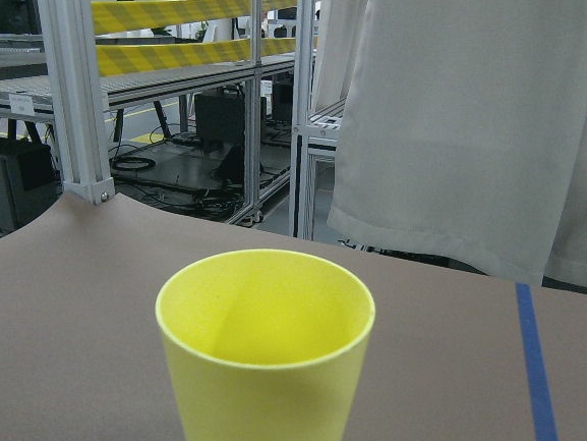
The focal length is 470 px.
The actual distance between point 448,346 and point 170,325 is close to 189 millimeters.
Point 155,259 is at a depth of 379 millimeters.
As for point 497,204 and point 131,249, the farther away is point 497,204.
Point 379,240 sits 985 millimeters from the camera.
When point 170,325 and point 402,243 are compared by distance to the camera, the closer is point 170,325.
